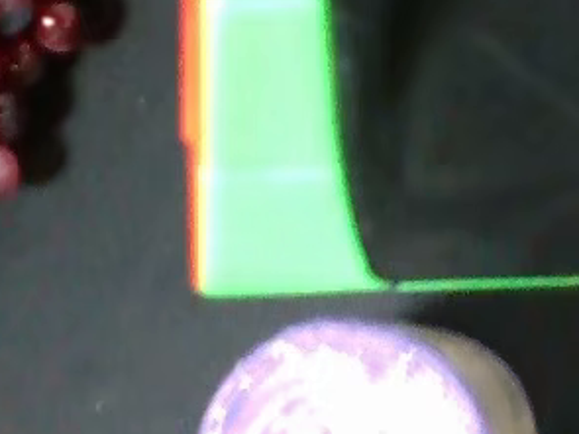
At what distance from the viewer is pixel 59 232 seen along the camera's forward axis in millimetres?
387

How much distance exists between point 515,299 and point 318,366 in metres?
0.114

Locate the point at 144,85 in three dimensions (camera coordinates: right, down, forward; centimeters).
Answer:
(-4.7, -4.2, 38.5)

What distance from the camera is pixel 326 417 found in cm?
24.7

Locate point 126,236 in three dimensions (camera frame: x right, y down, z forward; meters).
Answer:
(-0.051, 0.006, 0.381)

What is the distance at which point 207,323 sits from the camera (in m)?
0.371

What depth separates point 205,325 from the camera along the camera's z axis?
37.1cm

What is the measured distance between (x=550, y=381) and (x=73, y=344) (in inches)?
5.79

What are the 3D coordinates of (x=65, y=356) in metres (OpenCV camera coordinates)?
(-0.070, 0.043, 0.382)

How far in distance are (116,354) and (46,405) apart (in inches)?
1.08

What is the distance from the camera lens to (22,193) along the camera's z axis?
0.392 m

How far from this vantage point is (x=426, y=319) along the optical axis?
1.162 ft

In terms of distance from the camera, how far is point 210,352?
369 mm

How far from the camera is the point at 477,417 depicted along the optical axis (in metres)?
0.240

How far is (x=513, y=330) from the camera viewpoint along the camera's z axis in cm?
34.7

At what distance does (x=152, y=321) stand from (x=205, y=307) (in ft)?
0.058

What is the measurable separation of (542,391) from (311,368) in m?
0.116
